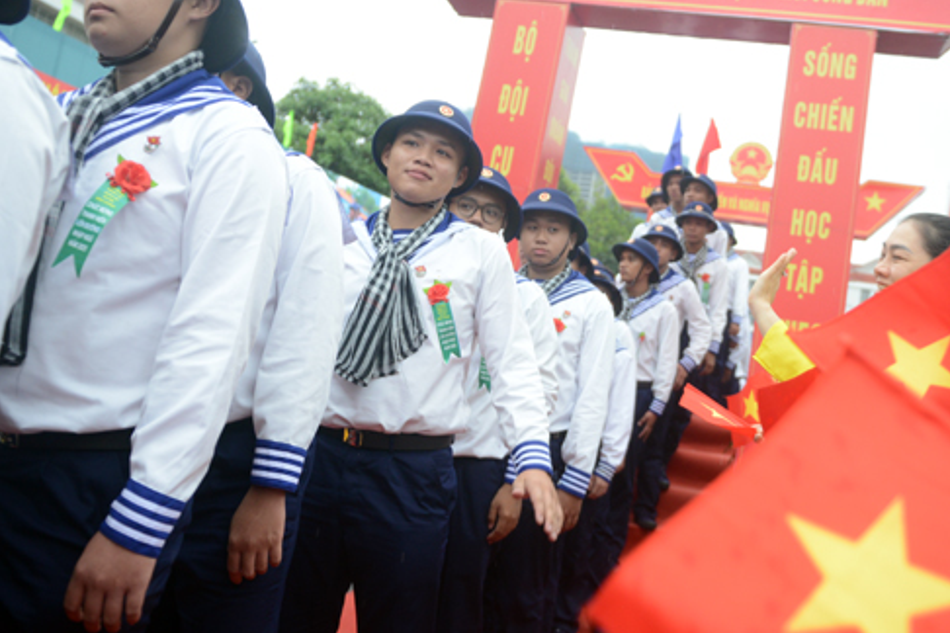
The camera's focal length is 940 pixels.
Q: distance between the white uniform shirt at (157,301) and the young man in white naval uniform at (597,497)? Answer in m. Answer in JSON.
Answer: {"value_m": 2.04}
How far from the camera would you say the white uniform shirt at (157,301) is? Answer in m. Answer in JSON.
Answer: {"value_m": 1.35}
For this image, determine the depth of the young man in white naval uniform at (597,497). Answer in m. Answer in JSON.
Answer: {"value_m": 3.09}
Looking at this photo, would you say the spot at (188,126) is nearer to the camera than the spot at (346,434)? Answer in JSON.
Answer: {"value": true}
